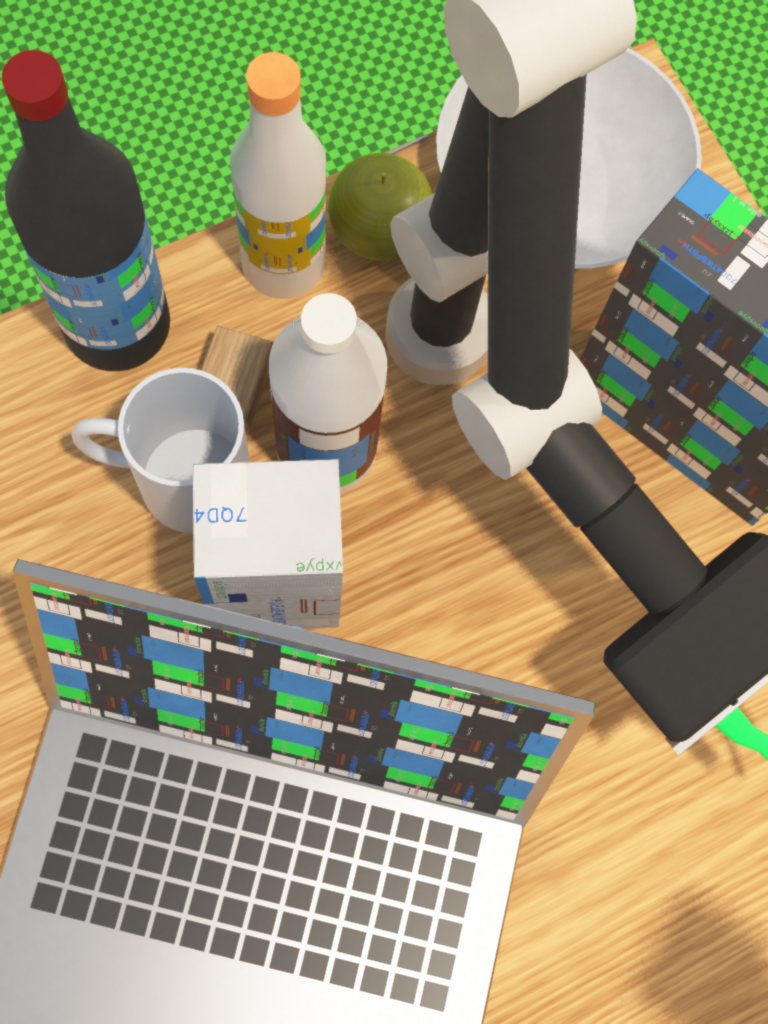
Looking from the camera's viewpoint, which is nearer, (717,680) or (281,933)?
(717,680)

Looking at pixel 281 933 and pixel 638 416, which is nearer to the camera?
pixel 281 933

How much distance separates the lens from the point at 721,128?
1740 mm

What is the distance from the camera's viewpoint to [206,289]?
3.257ft

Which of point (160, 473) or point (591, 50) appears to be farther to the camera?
point (160, 473)

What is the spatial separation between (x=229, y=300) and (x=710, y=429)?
0.35 metres

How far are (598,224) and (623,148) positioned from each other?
6.4 cm

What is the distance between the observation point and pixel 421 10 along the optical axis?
1767 mm

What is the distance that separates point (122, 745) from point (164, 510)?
0.15m

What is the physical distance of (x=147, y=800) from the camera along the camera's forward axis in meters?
0.88

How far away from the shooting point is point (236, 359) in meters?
0.94

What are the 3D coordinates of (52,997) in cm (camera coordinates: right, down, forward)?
(-20.2, 29.5, 84.7)

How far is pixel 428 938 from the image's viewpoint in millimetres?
865

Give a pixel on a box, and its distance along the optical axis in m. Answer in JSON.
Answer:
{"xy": [270, 540], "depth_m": 0.780}

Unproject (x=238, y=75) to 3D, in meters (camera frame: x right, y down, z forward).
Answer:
(-0.181, -0.542, 1.730)

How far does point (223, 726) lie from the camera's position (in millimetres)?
853

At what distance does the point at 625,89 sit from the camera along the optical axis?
1.02 meters

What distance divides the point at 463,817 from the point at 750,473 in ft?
0.94

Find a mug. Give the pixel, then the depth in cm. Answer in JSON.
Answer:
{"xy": [170, 438], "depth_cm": 95.7}
